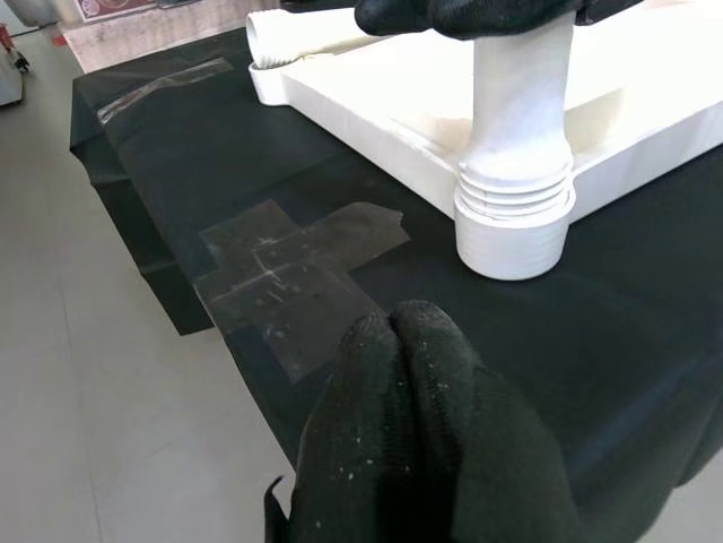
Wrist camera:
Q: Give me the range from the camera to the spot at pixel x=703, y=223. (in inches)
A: I'd say 8.4 in.
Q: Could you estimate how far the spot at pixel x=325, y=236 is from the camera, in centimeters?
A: It's 24.4 cm away.
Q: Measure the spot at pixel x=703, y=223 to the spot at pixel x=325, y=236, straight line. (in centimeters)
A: About 18.1 cm.
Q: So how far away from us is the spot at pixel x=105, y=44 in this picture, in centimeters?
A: I'd estimate 66.5 cm.
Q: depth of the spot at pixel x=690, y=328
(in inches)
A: About 6.8 in from the camera.
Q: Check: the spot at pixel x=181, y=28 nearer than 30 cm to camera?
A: no
